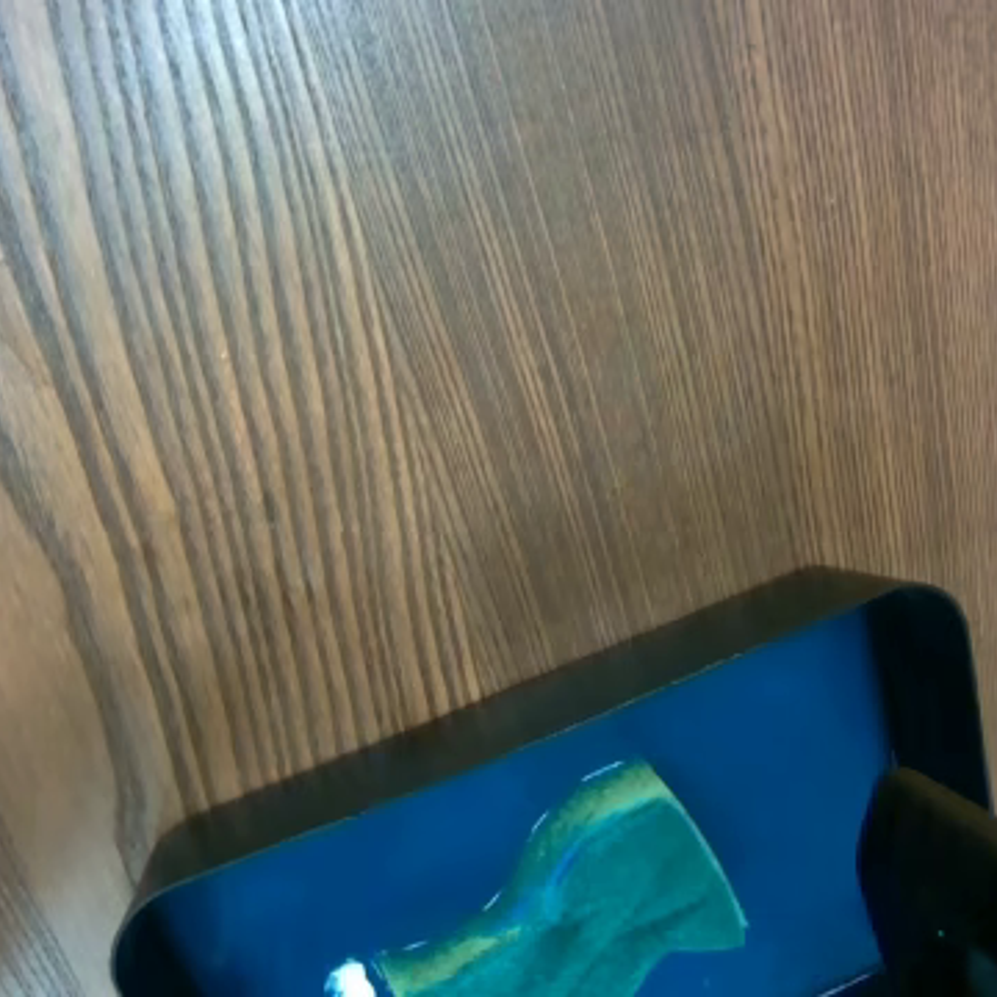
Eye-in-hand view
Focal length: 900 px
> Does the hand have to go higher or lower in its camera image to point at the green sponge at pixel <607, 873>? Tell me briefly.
Needs to go down.
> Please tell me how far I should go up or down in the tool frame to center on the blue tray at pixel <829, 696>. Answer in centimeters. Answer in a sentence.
It's 12.6 centimeters down in the gripper's frame.
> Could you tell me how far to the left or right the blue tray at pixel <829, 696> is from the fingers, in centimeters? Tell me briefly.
Just about 14.5 centimeters right.
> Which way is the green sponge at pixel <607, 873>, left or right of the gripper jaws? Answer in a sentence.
The answer is right.
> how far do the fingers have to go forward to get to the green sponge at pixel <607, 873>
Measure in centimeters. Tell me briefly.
About 12.6 centimeters, forward only.
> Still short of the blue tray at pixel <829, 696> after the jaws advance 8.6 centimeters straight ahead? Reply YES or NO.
YES
